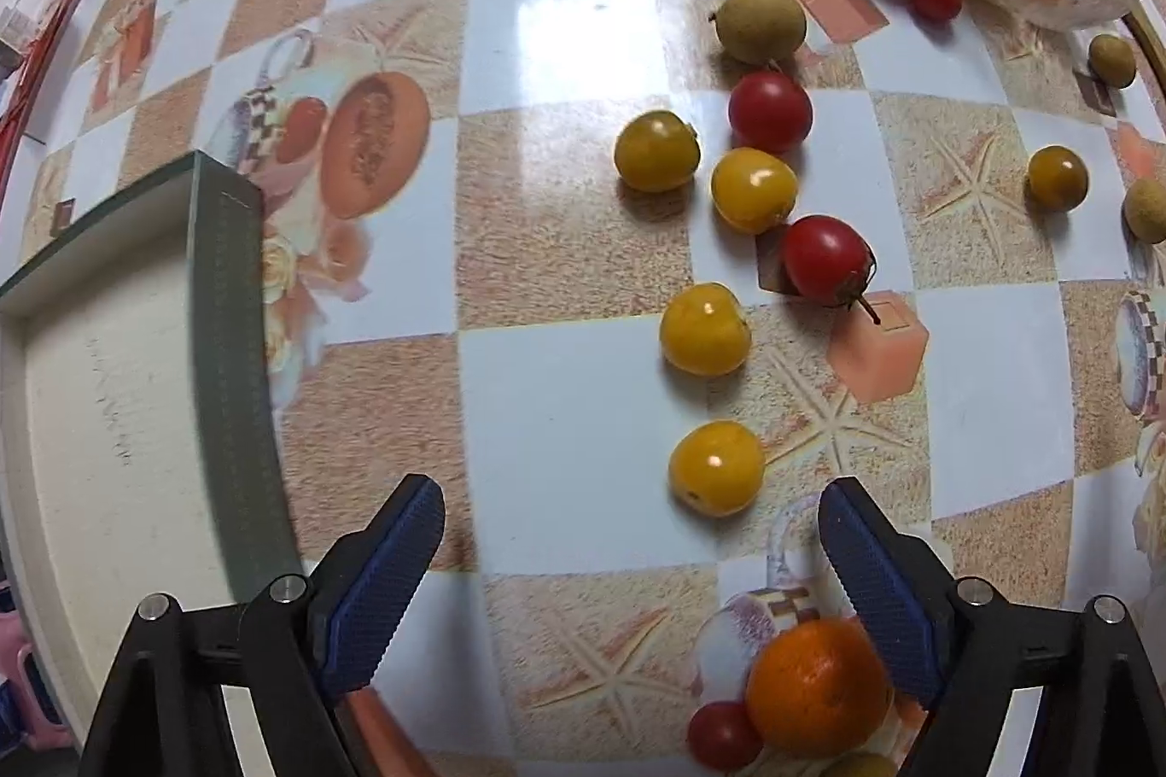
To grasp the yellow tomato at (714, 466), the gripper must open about 2.2 cm.
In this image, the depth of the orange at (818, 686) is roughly 9.6 cm.
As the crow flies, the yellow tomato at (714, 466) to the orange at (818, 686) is 6.0 cm.
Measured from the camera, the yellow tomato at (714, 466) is 11.4 cm away.
